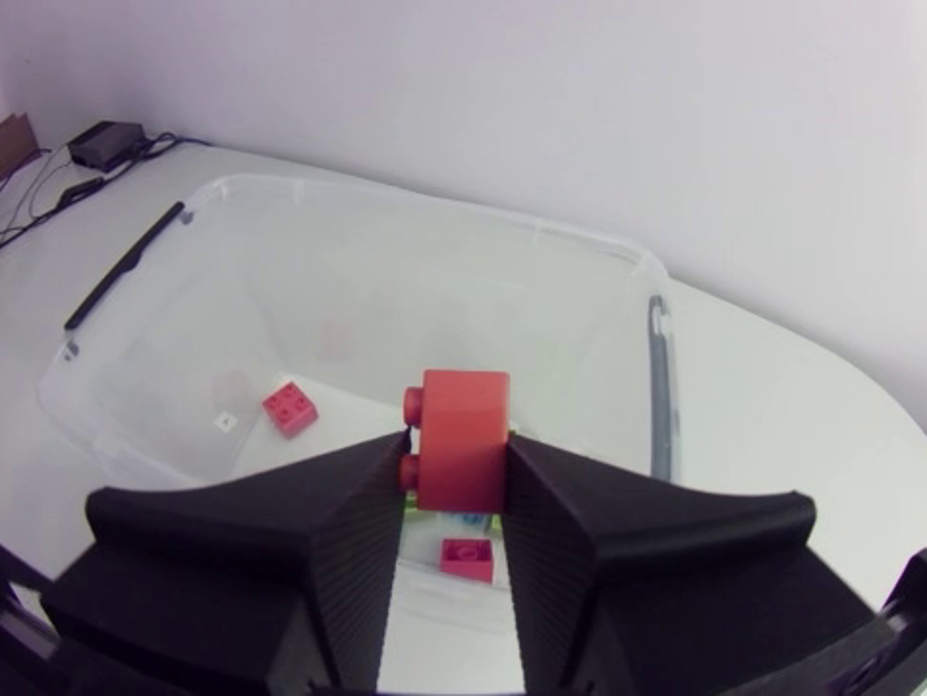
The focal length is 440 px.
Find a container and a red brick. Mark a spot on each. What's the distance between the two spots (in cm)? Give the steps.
Container: at (632, 271), depth: about 21.8 cm
Red brick: at (460, 435), depth: about 9.3 cm
Offset across the image: about 10.6 cm
Depth offset = 21.8 - 9.3 = 12.5 cm
Straight-line distance = sqrt(offset across the image^2 + depth offset^2) = sqrt(10.6^2 + 12.5^2) = 16.4 cm
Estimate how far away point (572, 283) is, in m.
0.237
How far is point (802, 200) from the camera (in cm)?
34.2
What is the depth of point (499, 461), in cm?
9.3
